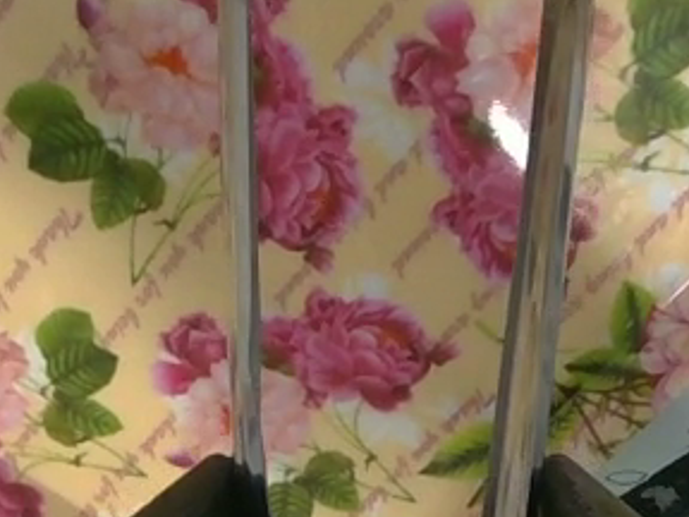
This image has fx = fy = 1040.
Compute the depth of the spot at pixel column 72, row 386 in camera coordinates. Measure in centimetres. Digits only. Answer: 24.9
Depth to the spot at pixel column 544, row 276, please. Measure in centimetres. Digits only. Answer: 15.6
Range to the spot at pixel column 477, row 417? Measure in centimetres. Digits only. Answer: 24.8
